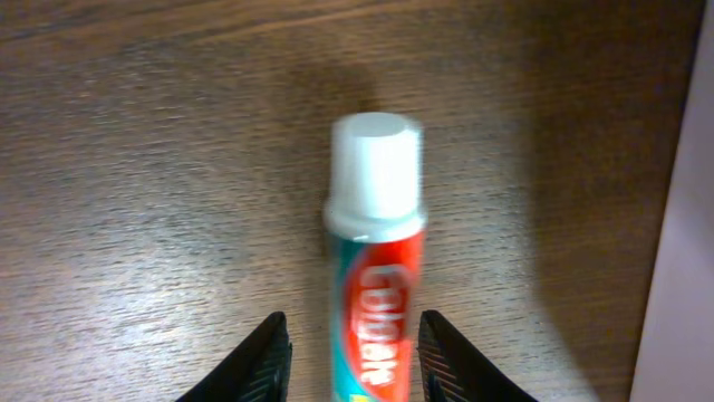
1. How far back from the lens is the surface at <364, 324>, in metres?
Roughly 0.079 m.
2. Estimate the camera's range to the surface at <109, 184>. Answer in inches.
Roughly 3.7 in.
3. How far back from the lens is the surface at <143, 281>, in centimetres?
Roughly 11.1 cm.
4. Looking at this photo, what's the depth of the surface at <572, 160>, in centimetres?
Roughly 9.4 cm.
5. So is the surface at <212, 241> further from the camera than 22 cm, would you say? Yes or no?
No.
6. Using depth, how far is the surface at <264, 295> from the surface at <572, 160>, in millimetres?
Roughly 97 mm.
